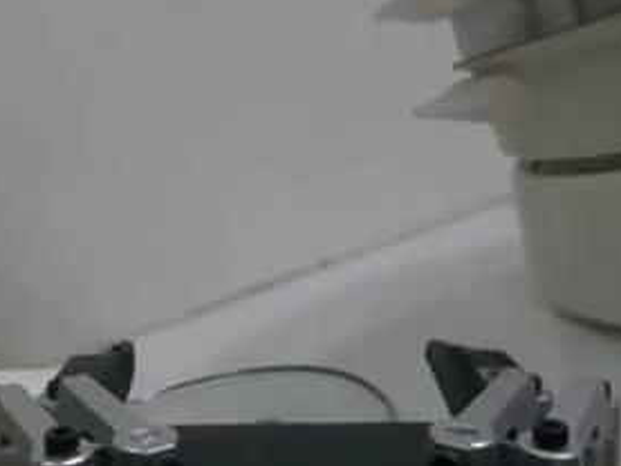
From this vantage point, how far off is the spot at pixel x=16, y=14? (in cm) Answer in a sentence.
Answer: The spot at pixel x=16, y=14 lies at roughly 67.2 centimeters from the camera.
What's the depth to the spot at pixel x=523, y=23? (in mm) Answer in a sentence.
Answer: The range from the camera to the spot at pixel x=523, y=23 is 346 millimeters.
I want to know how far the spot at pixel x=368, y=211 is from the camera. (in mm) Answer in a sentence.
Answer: From the viewpoint of this photo, the spot at pixel x=368, y=211 is 748 millimeters away.
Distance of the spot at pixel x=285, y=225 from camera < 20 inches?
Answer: No
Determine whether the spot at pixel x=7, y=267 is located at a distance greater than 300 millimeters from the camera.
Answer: Yes
